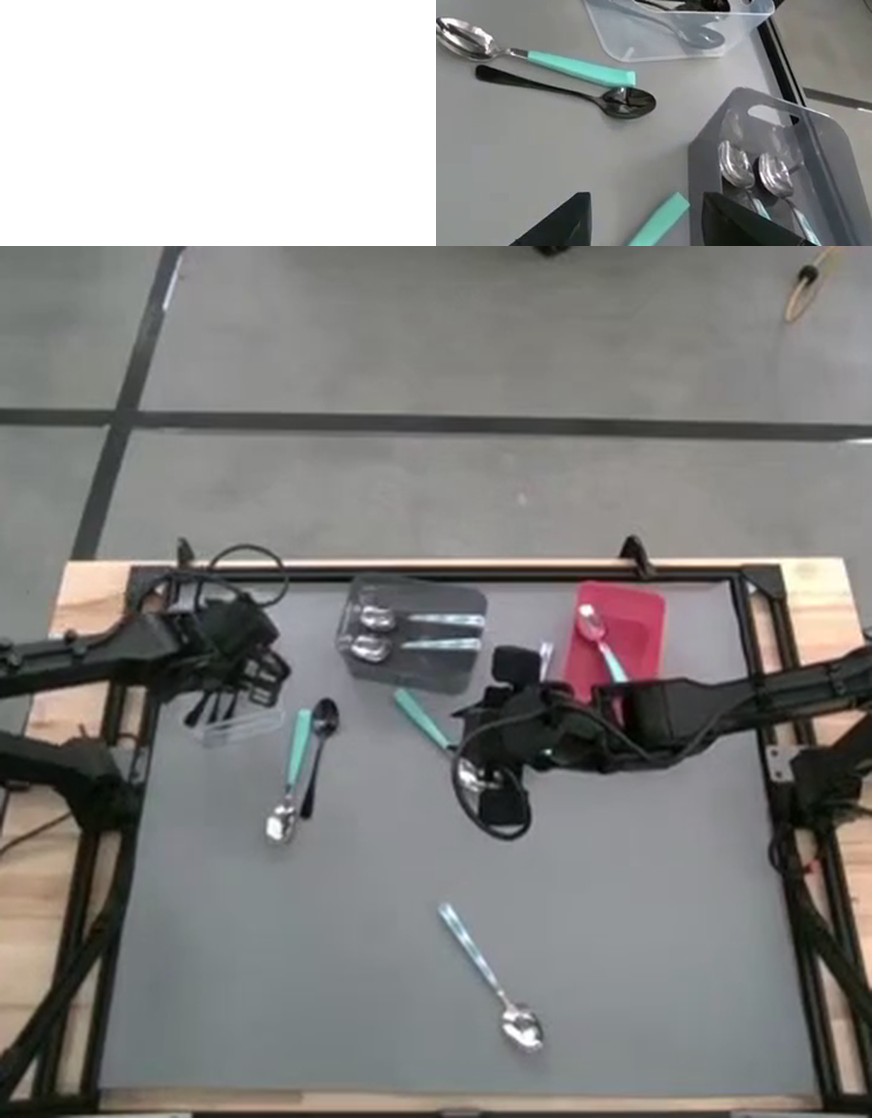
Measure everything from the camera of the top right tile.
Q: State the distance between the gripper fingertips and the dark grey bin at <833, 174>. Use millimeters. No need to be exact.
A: Approximately 340 mm
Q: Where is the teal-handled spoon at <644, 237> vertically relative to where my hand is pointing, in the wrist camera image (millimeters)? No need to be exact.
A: 125 mm down
